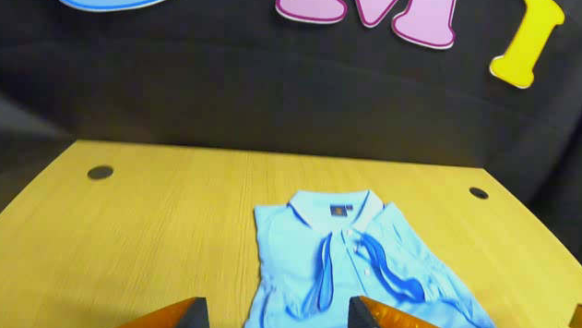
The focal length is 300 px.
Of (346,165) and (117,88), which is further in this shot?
(346,165)

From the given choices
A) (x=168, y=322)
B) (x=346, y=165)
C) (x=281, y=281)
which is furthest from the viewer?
(x=346, y=165)

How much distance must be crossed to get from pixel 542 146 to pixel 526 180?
13.5 cm

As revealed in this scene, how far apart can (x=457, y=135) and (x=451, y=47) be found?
25.7 centimetres

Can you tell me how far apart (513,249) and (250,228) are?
0.477m

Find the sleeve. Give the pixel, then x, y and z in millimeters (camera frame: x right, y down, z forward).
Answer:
(386, 269), at (126, 155, 355)

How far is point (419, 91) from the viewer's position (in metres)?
0.556

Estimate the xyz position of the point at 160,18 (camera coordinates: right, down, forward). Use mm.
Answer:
(-211, -271, 399)

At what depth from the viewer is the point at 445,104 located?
1.916 feet

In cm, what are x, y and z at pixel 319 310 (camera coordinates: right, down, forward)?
(3.2, 18.4, 29.3)

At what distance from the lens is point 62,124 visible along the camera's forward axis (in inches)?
20.45

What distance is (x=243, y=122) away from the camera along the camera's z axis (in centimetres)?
58.3

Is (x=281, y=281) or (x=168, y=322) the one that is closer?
(x=168, y=322)

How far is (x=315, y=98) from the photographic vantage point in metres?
0.554

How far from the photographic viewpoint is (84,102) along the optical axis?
1.610 ft

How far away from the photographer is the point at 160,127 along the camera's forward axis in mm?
571

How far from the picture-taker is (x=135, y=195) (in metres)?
0.448

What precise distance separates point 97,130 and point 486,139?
94.8 cm
